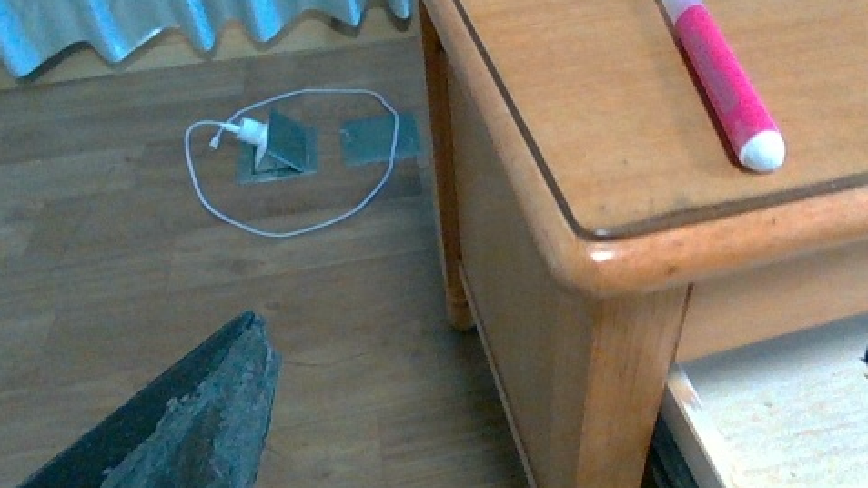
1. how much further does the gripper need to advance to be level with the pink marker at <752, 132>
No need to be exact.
Approximately 15 centimeters.
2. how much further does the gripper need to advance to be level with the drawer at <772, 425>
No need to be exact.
Approximately 21 centimeters.
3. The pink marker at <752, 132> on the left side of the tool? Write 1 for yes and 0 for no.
0
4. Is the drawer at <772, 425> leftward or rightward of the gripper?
Right.
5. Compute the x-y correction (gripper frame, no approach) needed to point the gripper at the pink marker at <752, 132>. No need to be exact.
Right by 8 centimeters / down by 4 centimeters.
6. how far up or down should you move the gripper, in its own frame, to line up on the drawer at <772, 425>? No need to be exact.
Down by 24 centimeters.
